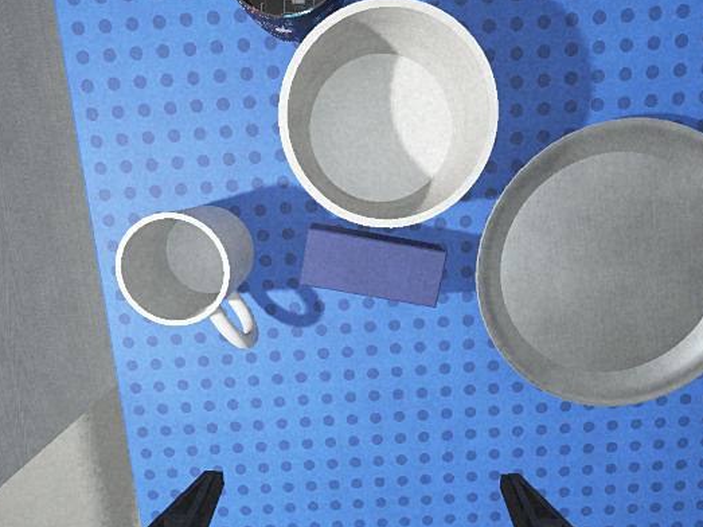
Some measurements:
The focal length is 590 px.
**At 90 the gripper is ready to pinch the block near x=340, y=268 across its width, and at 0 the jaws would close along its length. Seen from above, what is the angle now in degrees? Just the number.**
10

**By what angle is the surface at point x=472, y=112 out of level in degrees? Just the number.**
86

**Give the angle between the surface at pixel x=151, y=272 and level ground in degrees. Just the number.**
90

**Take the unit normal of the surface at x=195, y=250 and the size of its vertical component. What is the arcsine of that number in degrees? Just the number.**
90

